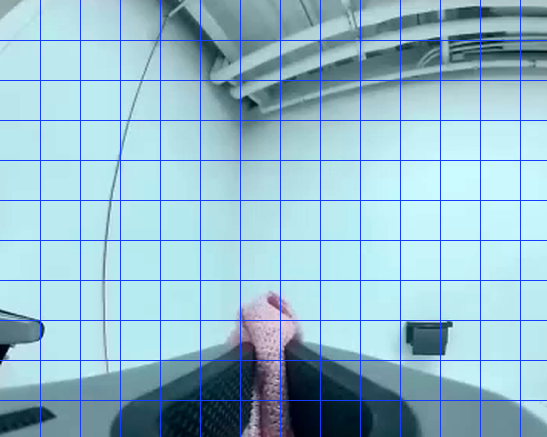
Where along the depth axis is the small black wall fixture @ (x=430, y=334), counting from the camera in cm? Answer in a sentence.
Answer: The scene depth at the small black wall fixture @ (x=430, y=334) is 75.8cm.
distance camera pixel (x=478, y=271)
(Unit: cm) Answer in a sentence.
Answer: The distance from the camera to pixel (x=478, y=271) comes out to 82.0cm.
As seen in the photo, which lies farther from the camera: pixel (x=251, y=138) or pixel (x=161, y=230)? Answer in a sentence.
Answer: When pixel (x=251, y=138) and pixel (x=161, y=230) are compared by camera distance, the farther is pixel (x=251, y=138).
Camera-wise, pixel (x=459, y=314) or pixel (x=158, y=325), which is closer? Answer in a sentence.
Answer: Out of pixel (x=459, y=314) and pixel (x=158, y=325), closest to the camera is pixel (x=459, y=314).
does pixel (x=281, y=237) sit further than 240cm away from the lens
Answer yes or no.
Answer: no
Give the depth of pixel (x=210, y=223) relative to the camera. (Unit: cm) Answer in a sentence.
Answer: Measured from the camera, pixel (x=210, y=223) is 139.3cm away.
